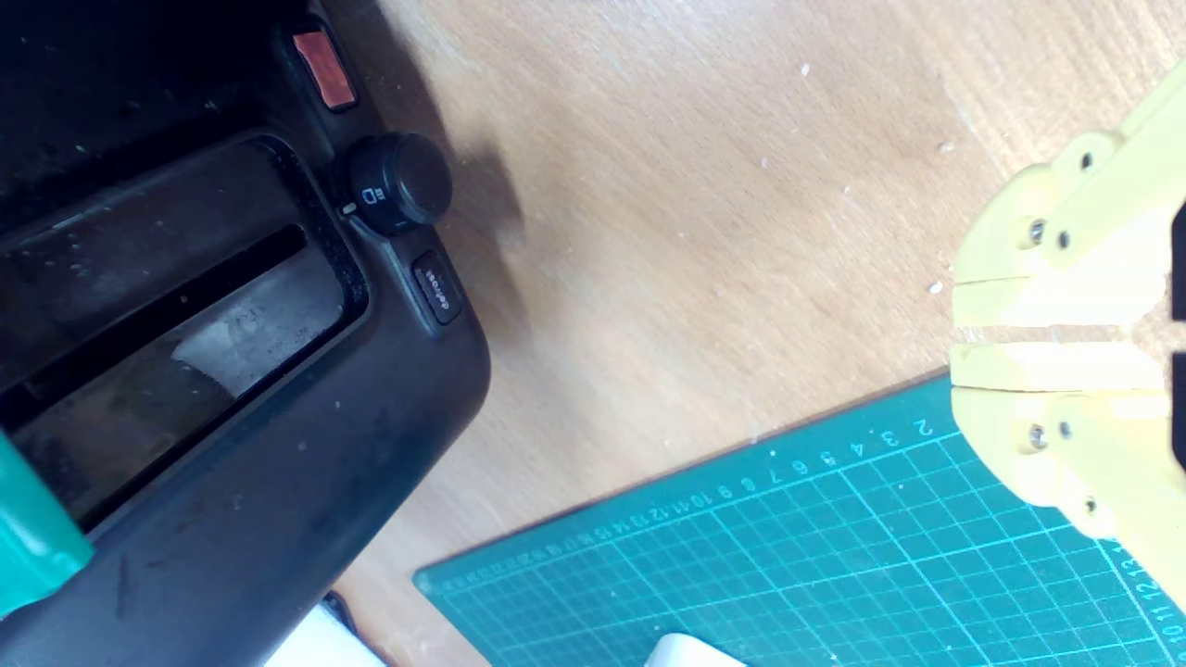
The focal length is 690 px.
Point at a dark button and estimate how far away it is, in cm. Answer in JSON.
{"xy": [434, 279], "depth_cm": 28.9}
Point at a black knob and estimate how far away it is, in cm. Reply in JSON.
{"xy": [401, 182], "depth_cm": 25.1}
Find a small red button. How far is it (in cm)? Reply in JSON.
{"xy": [315, 47], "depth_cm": 25.3}
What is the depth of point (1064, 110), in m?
0.211
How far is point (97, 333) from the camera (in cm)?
18.7
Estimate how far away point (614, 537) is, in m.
0.407
